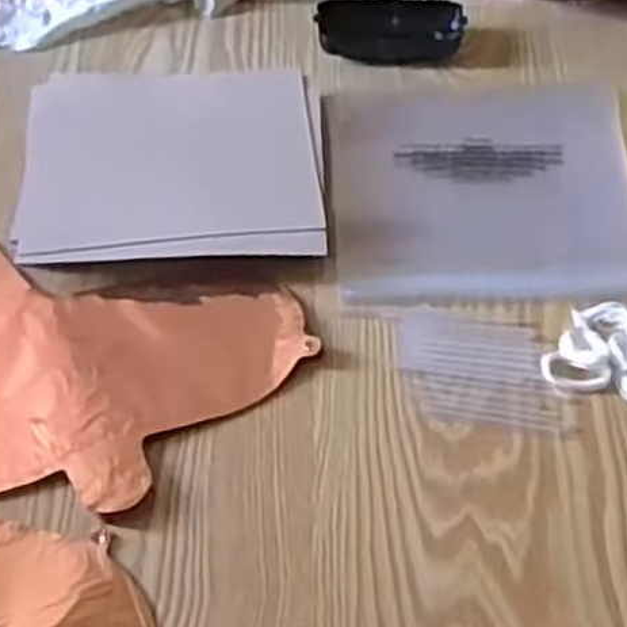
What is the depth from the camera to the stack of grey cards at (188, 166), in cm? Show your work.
Opposite edges: (22, 175), (319, 166)
True size across the view ≈ 19.9 cm
Apparent size = √((319 - 22)² + (175 - 166)²) = 297 px
Focal length ≈ 950 px
Depth = focal length × true size / apparent size = 950 × 19.9 / 297 = 63.7 cm
